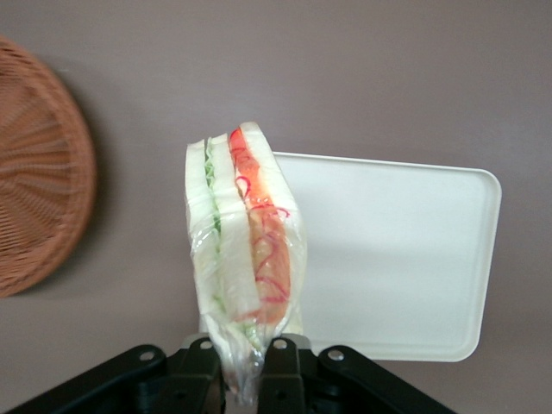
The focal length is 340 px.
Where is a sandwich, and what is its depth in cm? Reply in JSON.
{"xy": [246, 234], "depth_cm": 13.7}
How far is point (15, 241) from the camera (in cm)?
39.8
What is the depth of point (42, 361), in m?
0.431
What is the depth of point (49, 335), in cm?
42.8
